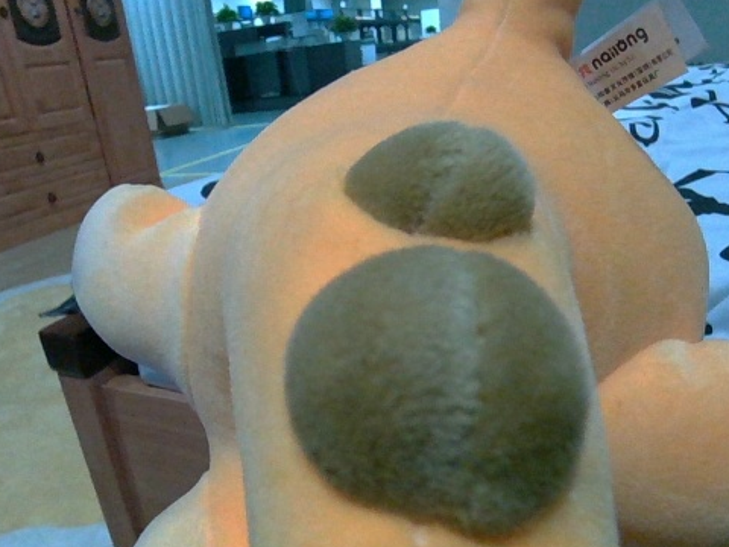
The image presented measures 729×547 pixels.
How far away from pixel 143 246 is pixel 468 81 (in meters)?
0.08

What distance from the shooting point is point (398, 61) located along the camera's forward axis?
13.4cm

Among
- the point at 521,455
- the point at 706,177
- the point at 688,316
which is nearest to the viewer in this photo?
the point at 521,455

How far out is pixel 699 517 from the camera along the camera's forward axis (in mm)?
101

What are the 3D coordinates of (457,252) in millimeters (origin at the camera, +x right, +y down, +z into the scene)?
(9, -2, 62)

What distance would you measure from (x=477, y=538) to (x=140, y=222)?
0.13 meters

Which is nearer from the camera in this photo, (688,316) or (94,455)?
(688,316)

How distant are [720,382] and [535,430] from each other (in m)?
0.07

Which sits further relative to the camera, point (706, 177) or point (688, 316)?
point (706, 177)

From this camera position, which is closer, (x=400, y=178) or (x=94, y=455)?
(x=400, y=178)

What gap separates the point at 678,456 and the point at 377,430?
0.07m

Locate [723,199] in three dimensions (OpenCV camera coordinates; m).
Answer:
(0.257, -0.052, 0.447)

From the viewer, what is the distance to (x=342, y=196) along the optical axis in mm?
70

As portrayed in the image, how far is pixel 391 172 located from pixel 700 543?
0.09 metres

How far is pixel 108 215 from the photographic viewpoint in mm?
162

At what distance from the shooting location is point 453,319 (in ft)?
0.19

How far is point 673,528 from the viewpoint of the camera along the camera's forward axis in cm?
10.3

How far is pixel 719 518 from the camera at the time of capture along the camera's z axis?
0.10 m

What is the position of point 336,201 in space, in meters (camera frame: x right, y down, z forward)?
(-0.003, -0.008, 0.069)

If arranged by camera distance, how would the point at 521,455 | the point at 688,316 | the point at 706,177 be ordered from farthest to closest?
the point at 706,177 → the point at 688,316 → the point at 521,455

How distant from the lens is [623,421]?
0.10m

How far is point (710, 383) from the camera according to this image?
106mm

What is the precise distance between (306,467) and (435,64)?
0.10 metres
